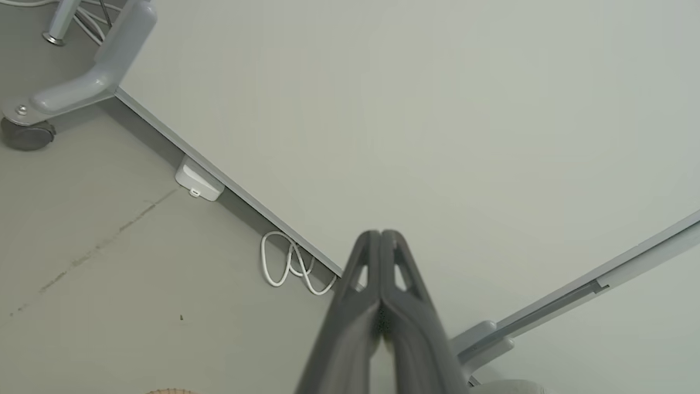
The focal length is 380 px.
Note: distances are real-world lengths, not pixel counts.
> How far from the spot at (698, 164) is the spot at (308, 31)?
0.752 m
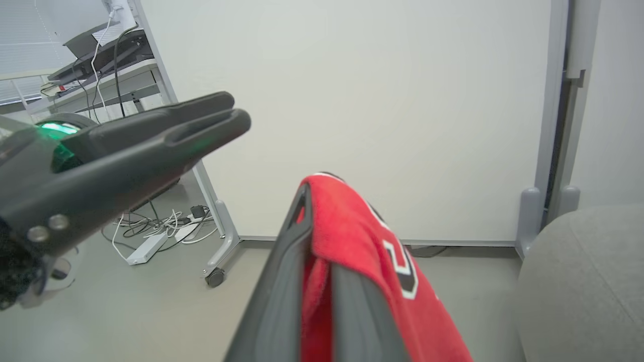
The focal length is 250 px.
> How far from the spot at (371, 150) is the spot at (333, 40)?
0.283 m
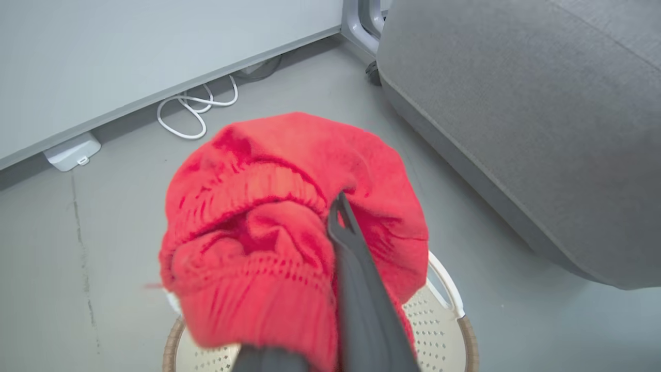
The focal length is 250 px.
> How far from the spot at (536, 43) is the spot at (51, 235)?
0.819 m
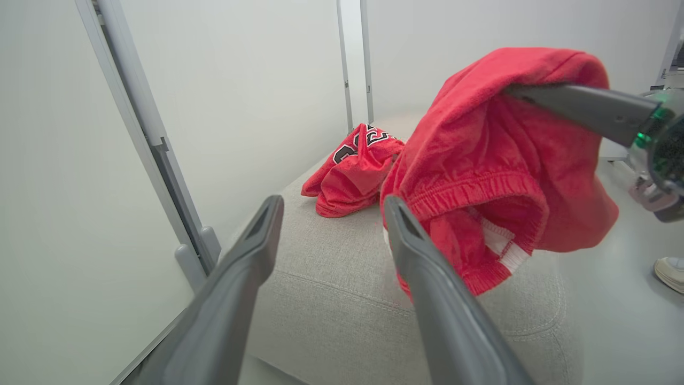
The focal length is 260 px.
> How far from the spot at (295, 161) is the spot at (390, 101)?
0.614 m
